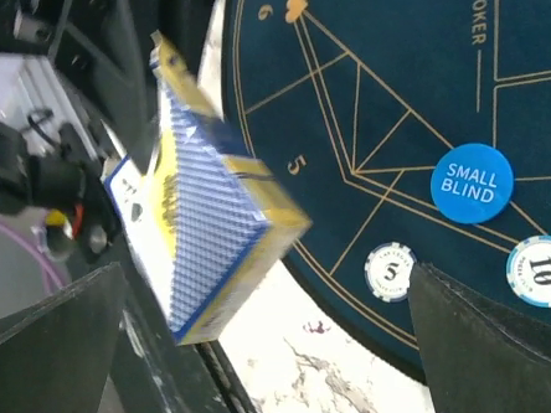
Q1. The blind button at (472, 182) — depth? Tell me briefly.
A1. The blind button at (472, 182) lies at roughly 29.7 cm from the camera.

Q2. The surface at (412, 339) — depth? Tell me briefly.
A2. The surface at (412, 339) lies at roughly 31.4 cm from the camera.

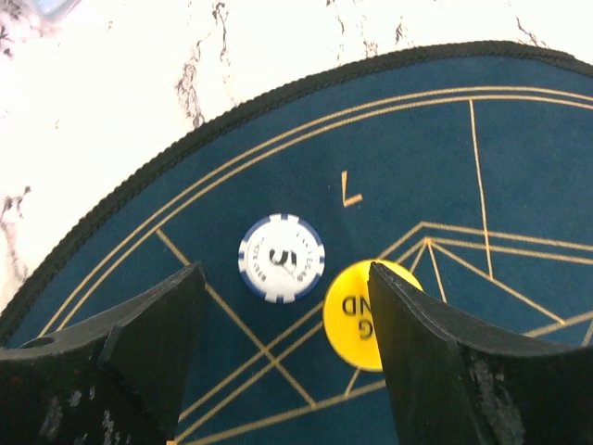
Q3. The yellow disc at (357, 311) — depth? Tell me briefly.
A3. The yellow disc at (357, 311) lies at roughly 16.8 cm from the camera.

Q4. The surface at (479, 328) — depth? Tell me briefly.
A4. The surface at (479, 328) lies at roughly 8.0 cm from the camera.

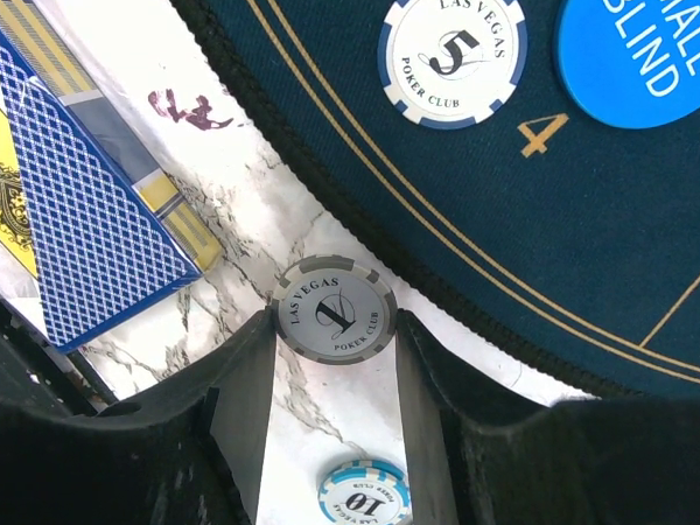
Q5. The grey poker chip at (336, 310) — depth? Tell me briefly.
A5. The grey poker chip at (336, 310) lies at roughly 14.4 cm from the camera.

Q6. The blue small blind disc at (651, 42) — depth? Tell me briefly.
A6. The blue small blind disc at (651, 42) lies at roughly 11.5 cm from the camera.

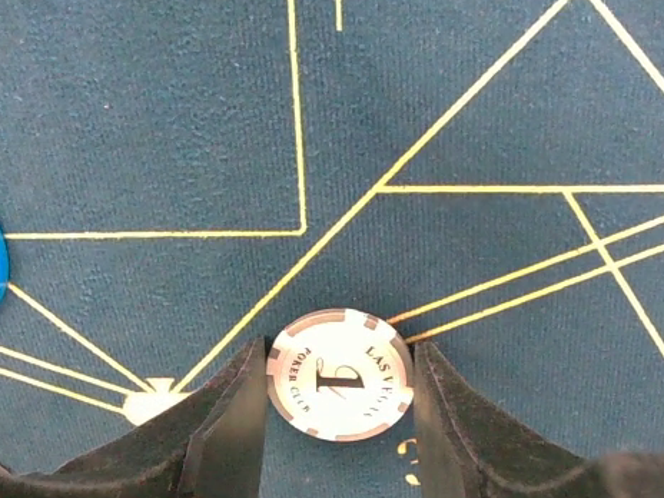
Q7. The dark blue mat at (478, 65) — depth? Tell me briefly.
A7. The dark blue mat at (478, 65) lies at roughly 12.3 cm from the camera.

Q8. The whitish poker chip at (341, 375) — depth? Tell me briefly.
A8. The whitish poker chip at (341, 375) lies at roughly 14.8 cm from the camera.

